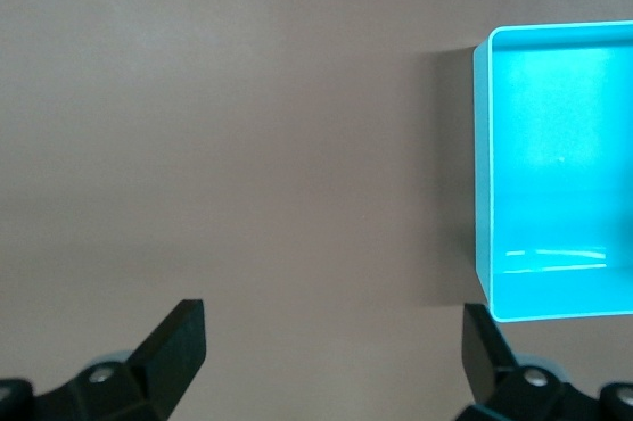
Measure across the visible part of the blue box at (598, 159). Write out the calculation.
Real span ≈ 31.8 cm
Endpoints: (597, 23), (601, 314)
Apparent span = sqrt((601 - 597)^2 + (314 - 23)^2) = 291 px
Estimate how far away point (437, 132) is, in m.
0.556
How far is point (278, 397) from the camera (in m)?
0.607
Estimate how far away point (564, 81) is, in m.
0.547
